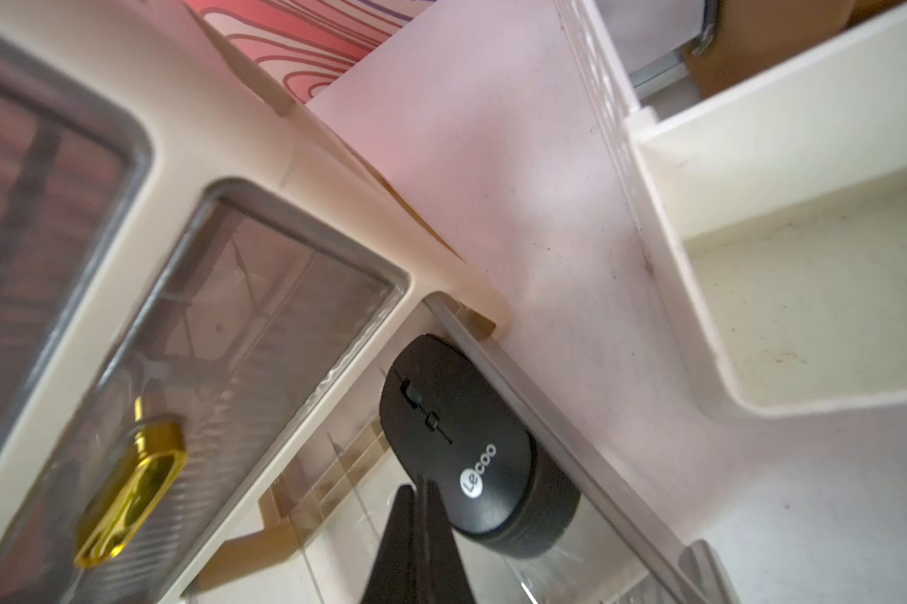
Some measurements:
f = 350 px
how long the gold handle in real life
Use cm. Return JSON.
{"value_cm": 5.2}
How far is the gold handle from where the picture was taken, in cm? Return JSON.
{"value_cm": 9.9}
